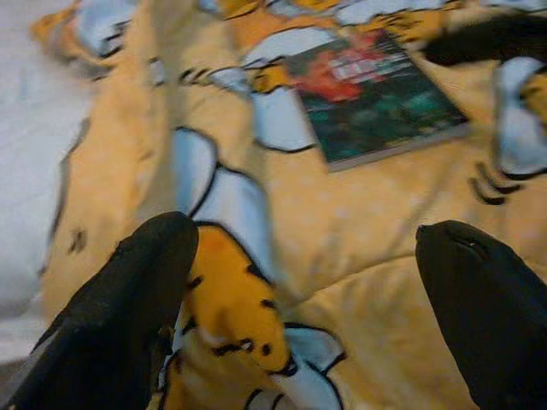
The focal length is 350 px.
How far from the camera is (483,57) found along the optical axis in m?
0.401

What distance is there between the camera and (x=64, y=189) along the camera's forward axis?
12.94 inches

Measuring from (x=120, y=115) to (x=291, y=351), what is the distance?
0.850ft

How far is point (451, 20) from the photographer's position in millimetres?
469

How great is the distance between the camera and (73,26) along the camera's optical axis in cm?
47.5

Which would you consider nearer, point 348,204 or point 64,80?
point 348,204

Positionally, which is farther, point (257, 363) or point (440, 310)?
point (257, 363)

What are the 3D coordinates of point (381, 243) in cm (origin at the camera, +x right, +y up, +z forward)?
(8.8, -3.2, 29.4)

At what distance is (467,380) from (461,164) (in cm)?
27.7

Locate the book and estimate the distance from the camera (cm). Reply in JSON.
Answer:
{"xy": [372, 94], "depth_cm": 38.0}

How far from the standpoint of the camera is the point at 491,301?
7.0 cm

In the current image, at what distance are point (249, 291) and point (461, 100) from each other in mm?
288

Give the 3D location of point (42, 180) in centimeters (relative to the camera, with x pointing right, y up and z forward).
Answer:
(-26.4, 2.8, 39.1)

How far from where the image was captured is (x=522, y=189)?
29.6 centimetres

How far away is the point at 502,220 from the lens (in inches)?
11.40

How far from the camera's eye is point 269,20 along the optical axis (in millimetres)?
555

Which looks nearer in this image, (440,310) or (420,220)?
(440,310)

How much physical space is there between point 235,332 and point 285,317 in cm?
5.0
